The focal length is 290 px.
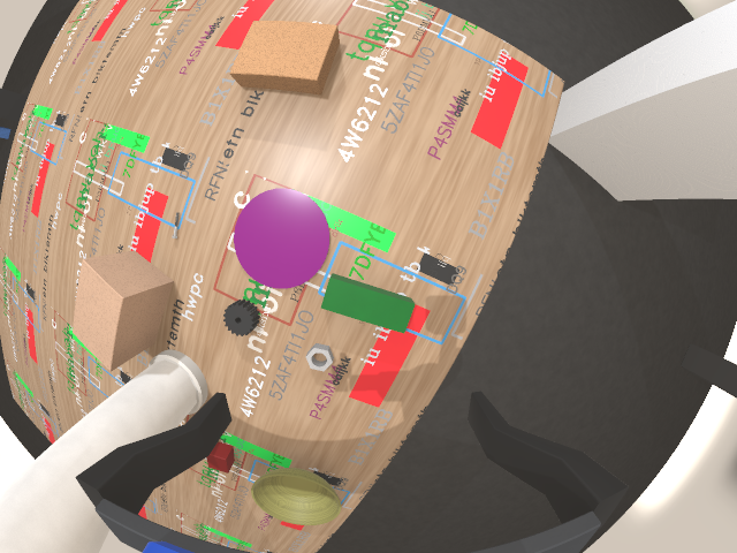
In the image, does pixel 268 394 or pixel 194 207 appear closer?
pixel 194 207

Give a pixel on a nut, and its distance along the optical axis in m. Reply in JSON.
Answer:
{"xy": [319, 363], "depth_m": 0.309}

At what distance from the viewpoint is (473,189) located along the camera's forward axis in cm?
28.7

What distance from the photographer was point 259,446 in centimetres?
33.5

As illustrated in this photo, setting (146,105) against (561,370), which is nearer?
(146,105)

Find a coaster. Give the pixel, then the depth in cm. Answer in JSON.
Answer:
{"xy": [281, 239], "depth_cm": 28.7}

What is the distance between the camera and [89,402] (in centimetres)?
32.7

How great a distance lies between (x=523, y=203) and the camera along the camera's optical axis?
11.42 inches

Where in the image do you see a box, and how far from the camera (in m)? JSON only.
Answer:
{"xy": [119, 305], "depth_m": 0.206}

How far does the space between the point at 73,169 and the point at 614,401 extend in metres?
2.65

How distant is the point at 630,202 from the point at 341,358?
6.020 ft

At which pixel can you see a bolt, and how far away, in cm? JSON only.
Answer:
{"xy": [175, 227], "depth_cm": 28.0}

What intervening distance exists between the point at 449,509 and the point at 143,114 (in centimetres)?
231.9

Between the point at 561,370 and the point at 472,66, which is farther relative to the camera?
the point at 561,370

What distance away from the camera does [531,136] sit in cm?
27.7

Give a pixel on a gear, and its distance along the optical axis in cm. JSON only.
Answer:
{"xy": [245, 320], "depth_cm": 28.3}

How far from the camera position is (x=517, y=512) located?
1.53 m

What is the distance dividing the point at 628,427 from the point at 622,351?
2.900 feet

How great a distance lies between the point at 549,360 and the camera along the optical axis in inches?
51.11

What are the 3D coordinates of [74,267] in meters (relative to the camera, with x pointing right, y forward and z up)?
(-0.455, 0.287, 0.013)

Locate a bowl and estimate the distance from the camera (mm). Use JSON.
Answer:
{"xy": [296, 497], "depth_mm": 348}

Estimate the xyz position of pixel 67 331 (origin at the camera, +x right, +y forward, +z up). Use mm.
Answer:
(-518, 304, -94)

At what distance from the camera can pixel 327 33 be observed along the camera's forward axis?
22.1 cm
